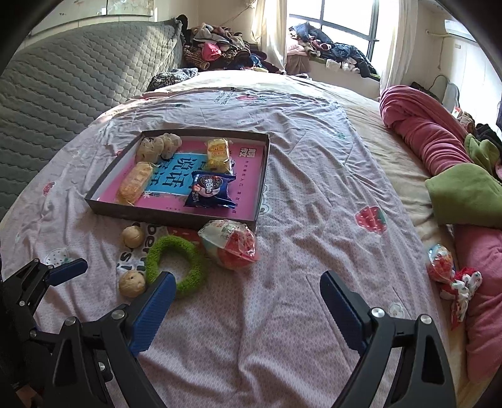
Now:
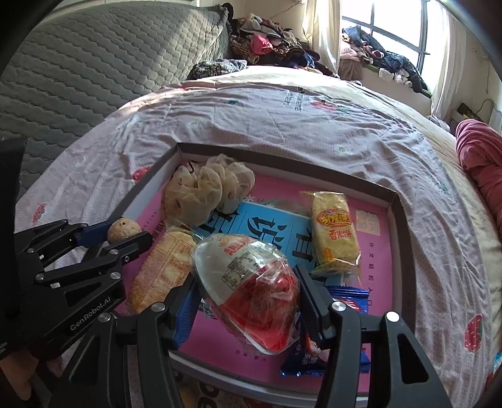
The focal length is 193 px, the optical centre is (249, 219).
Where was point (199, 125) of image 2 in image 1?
[155, 122]
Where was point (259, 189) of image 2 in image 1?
[185, 147]
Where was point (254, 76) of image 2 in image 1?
[201, 82]
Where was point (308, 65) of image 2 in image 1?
[254, 65]
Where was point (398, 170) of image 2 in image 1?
[286, 126]
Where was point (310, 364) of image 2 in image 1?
[197, 201]
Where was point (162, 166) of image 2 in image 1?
[133, 145]
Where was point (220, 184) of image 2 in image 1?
[162, 142]
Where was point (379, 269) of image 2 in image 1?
[250, 171]
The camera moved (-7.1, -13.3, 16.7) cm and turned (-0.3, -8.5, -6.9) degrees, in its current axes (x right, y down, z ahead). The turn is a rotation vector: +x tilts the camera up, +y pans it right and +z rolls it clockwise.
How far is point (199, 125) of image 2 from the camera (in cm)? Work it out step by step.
Match in image 1: (155, 122)
Lens distortion: too large to triangulate
Estimated depth ≈ 32.5 cm
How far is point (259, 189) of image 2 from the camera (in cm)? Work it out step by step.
Match in image 1: (185, 147)
Lens distortion: too large to triangulate
Estimated depth ≈ 22.4 cm
